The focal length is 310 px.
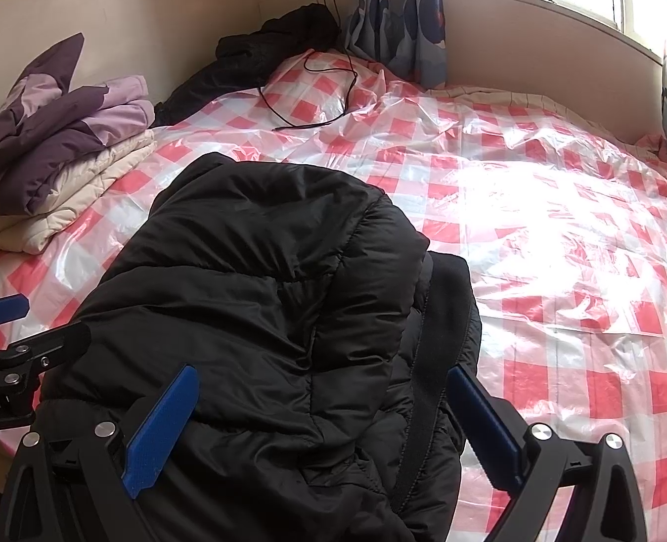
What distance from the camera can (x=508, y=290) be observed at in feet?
1.068

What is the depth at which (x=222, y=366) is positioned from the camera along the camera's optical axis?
12.9cm

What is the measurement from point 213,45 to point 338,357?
1.051 meters

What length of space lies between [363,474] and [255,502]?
55 millimetres

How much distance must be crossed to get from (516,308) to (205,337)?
1.059 feet

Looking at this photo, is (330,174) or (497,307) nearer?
(330,174)

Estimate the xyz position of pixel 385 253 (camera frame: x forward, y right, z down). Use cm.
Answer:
(17.8, 3.1, -1.0)

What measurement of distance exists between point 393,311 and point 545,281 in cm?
28.6

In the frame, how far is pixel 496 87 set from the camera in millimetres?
773

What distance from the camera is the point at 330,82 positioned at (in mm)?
696

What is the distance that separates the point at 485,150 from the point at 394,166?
220mm

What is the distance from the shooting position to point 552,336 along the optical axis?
0.271 metres

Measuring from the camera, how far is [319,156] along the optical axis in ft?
1.925

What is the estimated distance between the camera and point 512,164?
53.5cm

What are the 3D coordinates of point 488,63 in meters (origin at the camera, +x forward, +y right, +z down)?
(0.730, 0.517, -0.686)

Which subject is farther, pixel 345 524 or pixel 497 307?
pixel 497 307

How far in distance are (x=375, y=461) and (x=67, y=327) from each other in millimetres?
179

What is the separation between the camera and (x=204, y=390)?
0.377 ft

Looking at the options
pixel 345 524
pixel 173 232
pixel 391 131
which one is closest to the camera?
pixel 345 524

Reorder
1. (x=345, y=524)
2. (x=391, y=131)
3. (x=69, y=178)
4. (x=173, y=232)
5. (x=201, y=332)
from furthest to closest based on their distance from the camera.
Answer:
(x=391, y=131)
(x=69, y=178)
(x=173, y=232)
(x=201, y=332)
(x=345, y=524)

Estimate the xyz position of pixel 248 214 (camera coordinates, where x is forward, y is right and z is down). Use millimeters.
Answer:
(205, -59, -40)

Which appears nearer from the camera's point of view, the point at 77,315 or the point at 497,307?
the point at 77,315

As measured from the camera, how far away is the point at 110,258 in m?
0.319
